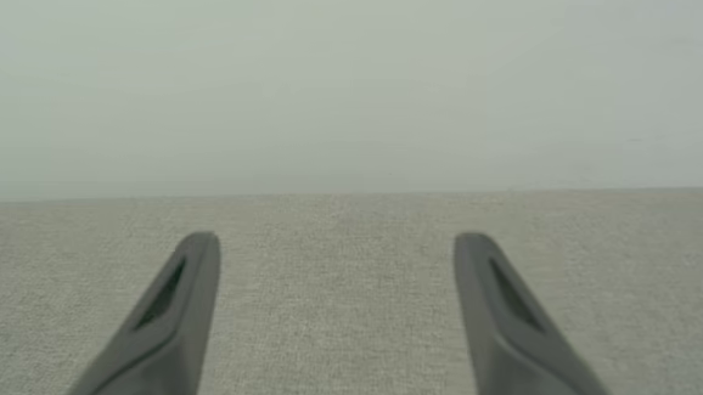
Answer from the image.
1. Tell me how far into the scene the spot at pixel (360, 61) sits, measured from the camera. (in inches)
About 22.9 inches
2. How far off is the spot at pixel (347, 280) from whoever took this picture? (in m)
About 0.360 meters
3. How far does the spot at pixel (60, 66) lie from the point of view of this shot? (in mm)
About 603 millimeters
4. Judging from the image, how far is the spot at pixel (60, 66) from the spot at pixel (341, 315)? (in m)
About 0.450 meters
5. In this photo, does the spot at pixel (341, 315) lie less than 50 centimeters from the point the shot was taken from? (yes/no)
Yes
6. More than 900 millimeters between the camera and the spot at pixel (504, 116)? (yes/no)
No
